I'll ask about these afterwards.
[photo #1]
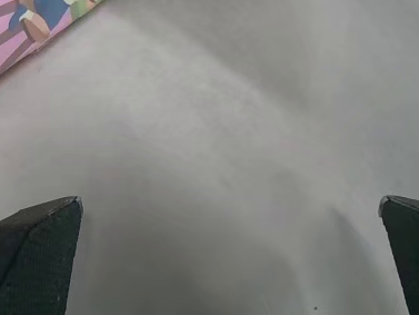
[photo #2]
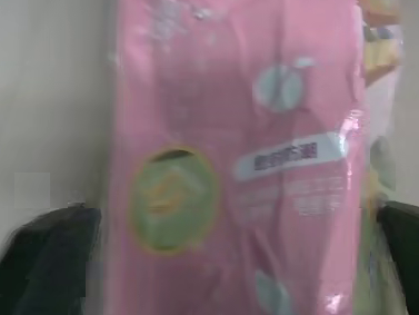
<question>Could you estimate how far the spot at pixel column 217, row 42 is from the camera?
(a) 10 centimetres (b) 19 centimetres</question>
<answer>(a) 10 centimetres</answer>
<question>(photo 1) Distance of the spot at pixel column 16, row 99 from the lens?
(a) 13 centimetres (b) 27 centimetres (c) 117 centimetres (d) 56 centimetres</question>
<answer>(a) 13 centimetres</answer>
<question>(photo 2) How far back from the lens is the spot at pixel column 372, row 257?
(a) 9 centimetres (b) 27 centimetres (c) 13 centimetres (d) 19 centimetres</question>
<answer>(a) 9 centimetres</answer>
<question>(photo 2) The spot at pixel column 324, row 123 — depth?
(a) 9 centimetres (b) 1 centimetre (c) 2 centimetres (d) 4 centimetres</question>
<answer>(a) 9 centimetres</answer>
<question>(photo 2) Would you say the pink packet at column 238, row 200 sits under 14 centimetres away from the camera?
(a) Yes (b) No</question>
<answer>(a) Yes</answer>
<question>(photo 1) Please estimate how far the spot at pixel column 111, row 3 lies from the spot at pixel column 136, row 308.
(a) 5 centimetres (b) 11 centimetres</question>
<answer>(b) 11 centimetres</answer>
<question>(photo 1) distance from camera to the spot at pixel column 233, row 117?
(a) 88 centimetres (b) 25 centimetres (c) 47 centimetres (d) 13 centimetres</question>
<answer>(d) 13 centimetres</answer>
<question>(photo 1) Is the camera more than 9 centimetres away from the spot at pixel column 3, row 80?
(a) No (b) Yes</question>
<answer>(b) Yes</answer>
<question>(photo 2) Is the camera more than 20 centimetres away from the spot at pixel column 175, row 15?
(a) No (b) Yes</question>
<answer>(a) No</answer>
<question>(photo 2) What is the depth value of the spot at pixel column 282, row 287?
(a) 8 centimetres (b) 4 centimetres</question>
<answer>(a) 8 centimetres</answer>
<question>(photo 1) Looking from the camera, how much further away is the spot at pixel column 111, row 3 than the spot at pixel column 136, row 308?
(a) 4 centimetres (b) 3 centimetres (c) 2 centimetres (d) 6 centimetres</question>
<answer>(d) 6 centimetres</answer>
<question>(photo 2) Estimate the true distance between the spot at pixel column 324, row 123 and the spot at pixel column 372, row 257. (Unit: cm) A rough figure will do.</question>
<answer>3 centimetres</answer>
